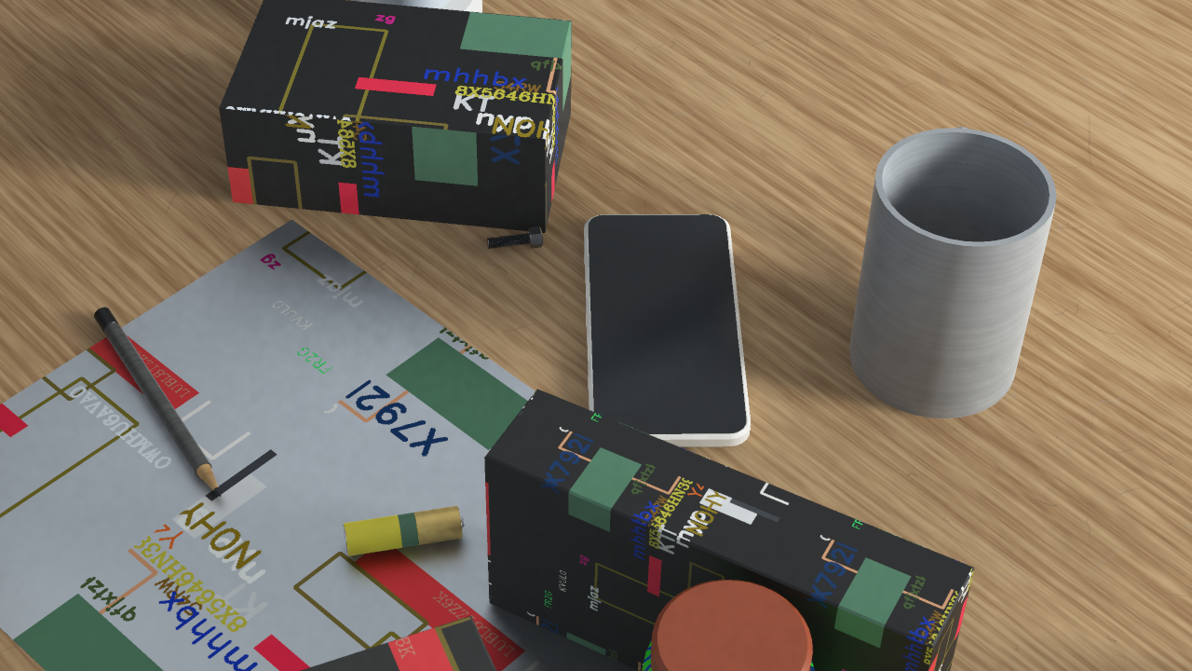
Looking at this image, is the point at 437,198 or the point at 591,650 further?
the point at 437,198

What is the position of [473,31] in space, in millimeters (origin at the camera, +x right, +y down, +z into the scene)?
(-63, -156, 1035)

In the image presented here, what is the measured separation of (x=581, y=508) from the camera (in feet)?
2.56

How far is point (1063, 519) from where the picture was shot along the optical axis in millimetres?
896

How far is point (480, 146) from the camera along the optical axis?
3.234ft

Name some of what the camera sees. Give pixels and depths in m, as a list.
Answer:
- bolt [520, 239]: 1.009 m
- box [686, 524]: 0.767 m

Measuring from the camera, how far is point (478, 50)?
1.02m

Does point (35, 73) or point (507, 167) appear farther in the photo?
point (35, 73)

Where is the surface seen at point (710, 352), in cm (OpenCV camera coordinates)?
(5.4, 0.8, 95.2)

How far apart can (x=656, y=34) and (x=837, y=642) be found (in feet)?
1.58

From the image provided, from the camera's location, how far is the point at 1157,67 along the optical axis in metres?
1.13

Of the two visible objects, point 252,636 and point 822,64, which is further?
point 822,64

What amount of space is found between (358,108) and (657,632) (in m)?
0.37

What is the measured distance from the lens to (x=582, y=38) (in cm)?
113.6

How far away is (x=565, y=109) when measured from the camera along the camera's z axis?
1.06m

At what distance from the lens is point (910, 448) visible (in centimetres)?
92.3

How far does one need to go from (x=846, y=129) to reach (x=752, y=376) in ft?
0.63

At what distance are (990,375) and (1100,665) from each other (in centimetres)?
14.8
